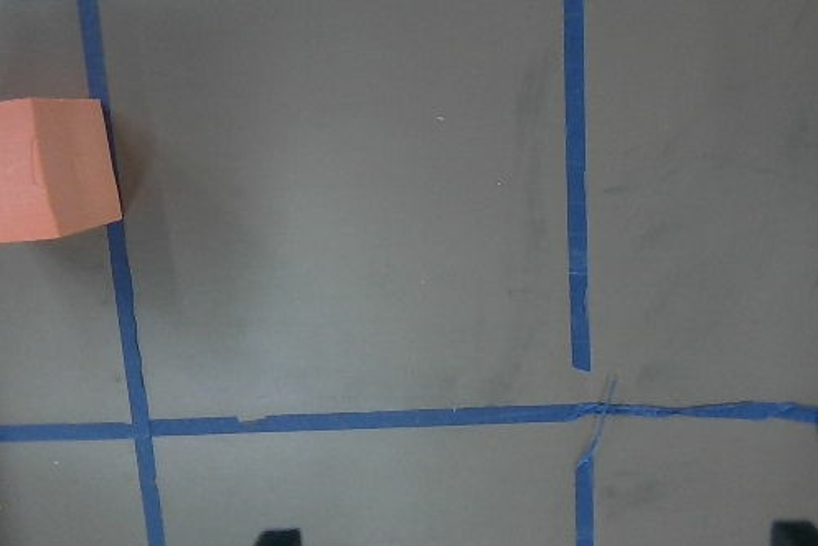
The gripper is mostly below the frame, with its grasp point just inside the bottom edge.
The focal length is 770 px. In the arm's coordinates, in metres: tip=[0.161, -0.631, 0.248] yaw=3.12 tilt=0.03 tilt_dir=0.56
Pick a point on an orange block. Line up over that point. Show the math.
Orange block: pixel (27, 160)
Going straight down, the gripper lands at: (512, 318)
Gap right in the picture ≈ -0.215 m
Gap up in the picture ≈ 0.088 m
Picture right, in the arm's axes = (cos(yaw), sin(yaw)) = (cos(3.12), sin(3.12)) = (-1.000, 0.022)
Picture up, in the arm's axes = (-sin(yaw), cos(yaw)) = (-0.022, -1.000)
Move = gap right * picture right + gap up * picture up = -0.215 * (-1.000, 0.022) + 0.088 * (-0.022, -1.000) = (0.213, -0.093) m
New position = tip + move = (0.161, -0.631) + (0.213, -0.093) = (0.374, -0.724) m
Length of the move = sqrt(0.213^2 + (-0.093)^2) = 0.232 m
Lined up to begin with (within 0.02 m)? 0.232 >= 0.02, so no
